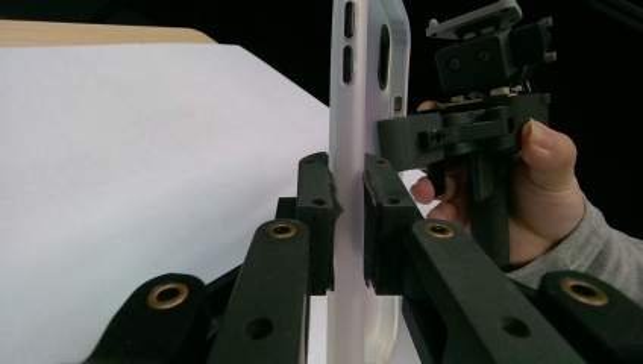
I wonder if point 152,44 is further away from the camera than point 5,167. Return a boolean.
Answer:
True
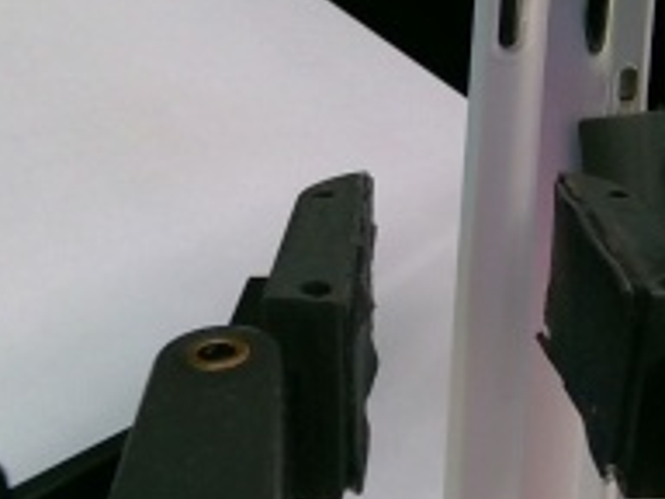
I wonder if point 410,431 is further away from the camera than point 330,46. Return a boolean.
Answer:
False
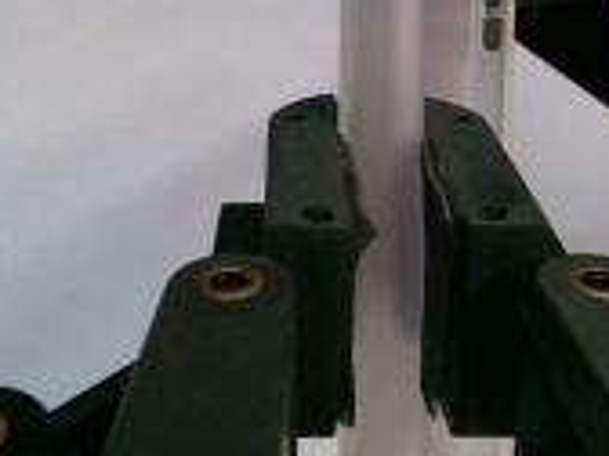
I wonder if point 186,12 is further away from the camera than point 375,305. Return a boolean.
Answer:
True
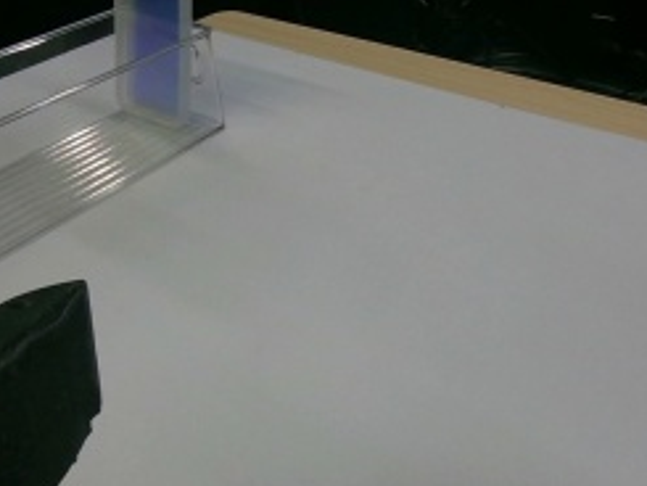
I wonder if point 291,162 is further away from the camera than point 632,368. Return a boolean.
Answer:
True
